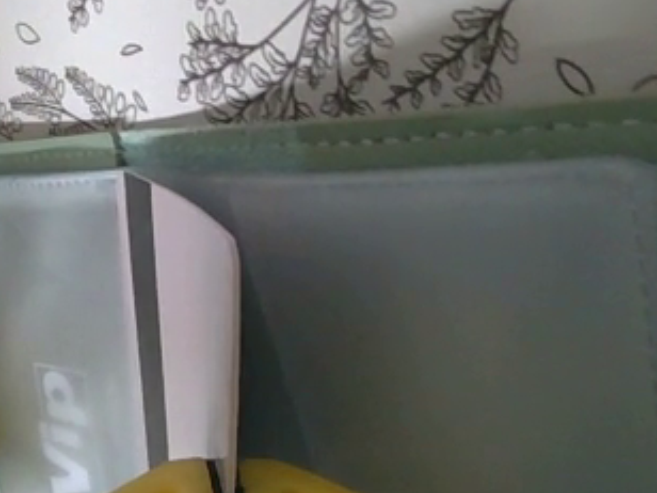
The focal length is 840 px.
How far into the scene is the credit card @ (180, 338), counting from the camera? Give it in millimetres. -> I'd estimate 123 millimetres.
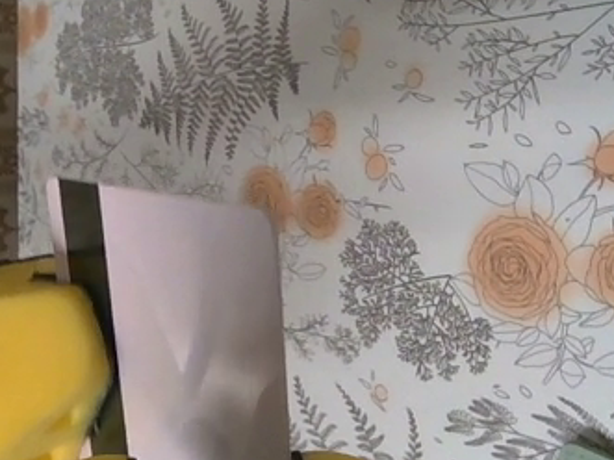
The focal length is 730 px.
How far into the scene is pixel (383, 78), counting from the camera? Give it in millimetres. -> I'd estimate 327 millimetres.
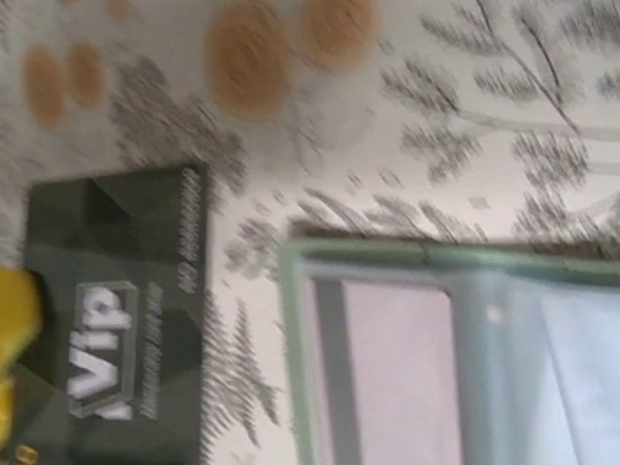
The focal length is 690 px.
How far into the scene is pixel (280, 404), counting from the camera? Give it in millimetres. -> I'd estimate 257 millimetres.
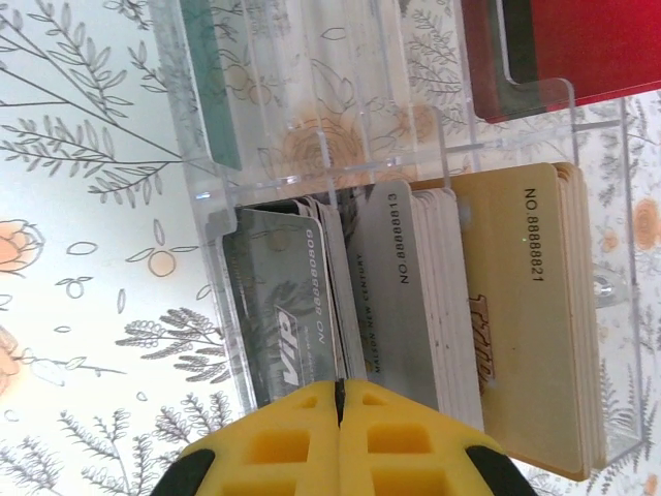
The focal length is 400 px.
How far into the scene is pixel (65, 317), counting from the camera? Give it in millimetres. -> I'd estimate 133 millimetres.
